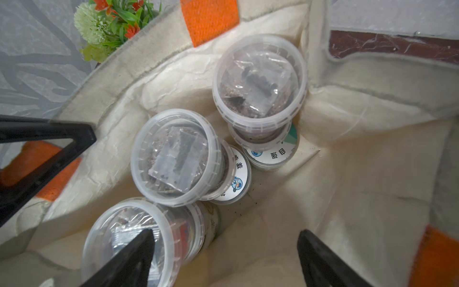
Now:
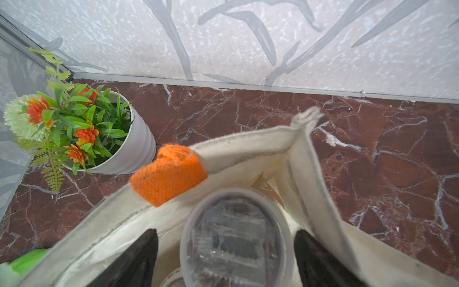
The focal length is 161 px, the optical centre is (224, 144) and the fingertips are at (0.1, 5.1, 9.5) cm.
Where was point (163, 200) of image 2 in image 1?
[200, 39]
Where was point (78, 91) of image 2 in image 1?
out of view
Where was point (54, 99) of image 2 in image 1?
out of view
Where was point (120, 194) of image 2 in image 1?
[170, 12]
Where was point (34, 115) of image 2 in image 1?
[100, 1]
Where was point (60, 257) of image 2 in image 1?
[126, 63]
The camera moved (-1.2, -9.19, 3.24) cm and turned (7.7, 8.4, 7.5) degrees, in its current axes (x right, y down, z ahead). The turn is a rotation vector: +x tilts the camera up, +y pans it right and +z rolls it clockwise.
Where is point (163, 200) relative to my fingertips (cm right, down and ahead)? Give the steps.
Same point in image 1: (200, 39)
Lens distortion: small, but non-square pixels can throw off triangulation
Estimated depth ≈ 10.0 cm
Right of the camera ≈ -3.8 cm
Down from the camera ≈ 3.2 cm
Offset = (right, down, depth) − fingertips = (-3.8, 3.2, 10.0) − (0.1, 5.1, 9.5) = (-3.9, -1.9, 0.5) cm
Would the fingertips close on that exact spot? maybe
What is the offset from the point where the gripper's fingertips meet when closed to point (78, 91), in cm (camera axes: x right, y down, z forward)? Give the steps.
Same point in image 1: out of view, so can't triangulate
Estimated depth ≈ 19.6 cm
Right of the camera ≈ -17.8 cm
Down from the camera ≈ -6.1 cm
Offset = (right, down, depth) − fingertips = (-17.8, -6.1, 19.6) − (0.1, 5.1, 9.5) = (-17.9, -11.2, 10.1) cm
Would the fingertips close on that exact spot? no
